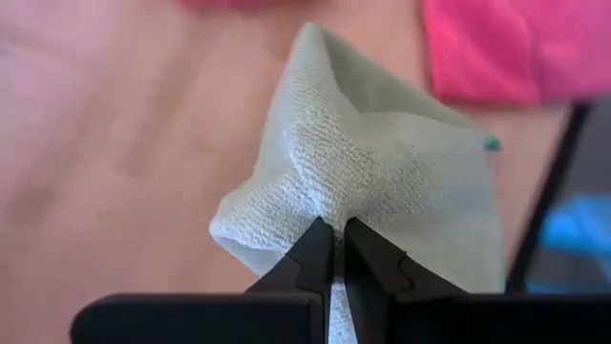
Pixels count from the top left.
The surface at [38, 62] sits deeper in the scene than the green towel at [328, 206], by 4.8 inches.
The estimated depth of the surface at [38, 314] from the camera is 8.7 inches.
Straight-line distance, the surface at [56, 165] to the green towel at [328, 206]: 9.0 inches.
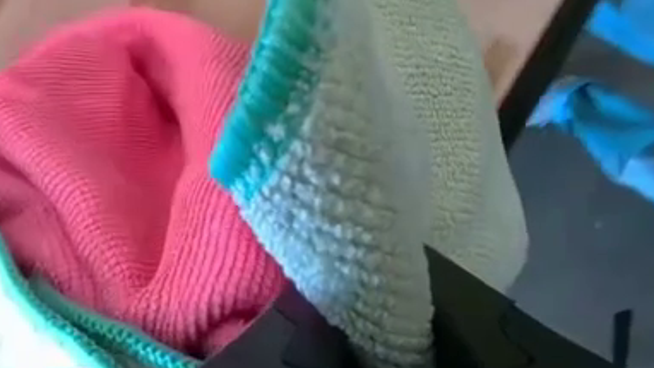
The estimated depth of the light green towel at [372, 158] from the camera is 3.0 inches.
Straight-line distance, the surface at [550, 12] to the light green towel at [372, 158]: 10.2 inches.
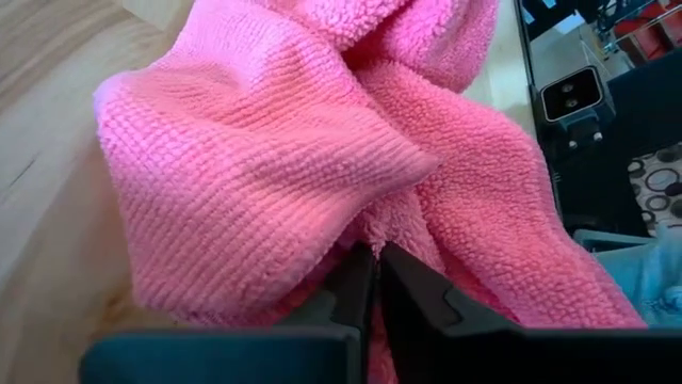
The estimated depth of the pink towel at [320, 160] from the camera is 3.1 inches.
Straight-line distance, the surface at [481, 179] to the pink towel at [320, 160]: 2.2 inches.
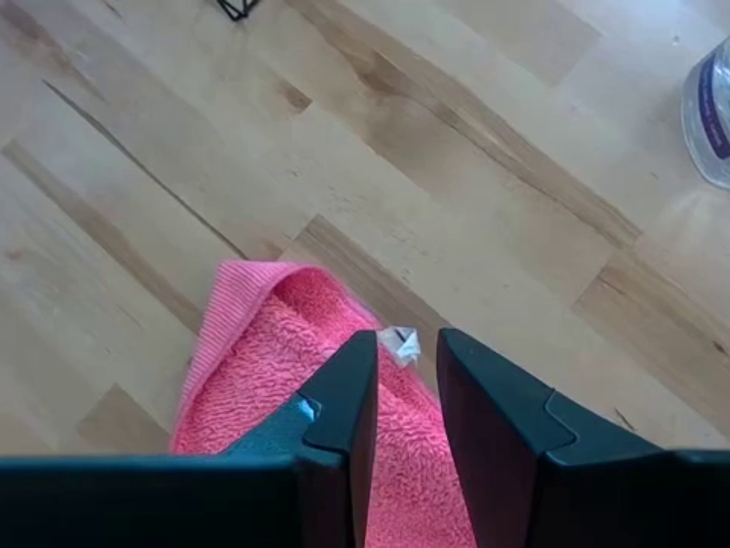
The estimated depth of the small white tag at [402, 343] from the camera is 9.0 inches.
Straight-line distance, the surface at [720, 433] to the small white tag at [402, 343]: 6.5 inches.
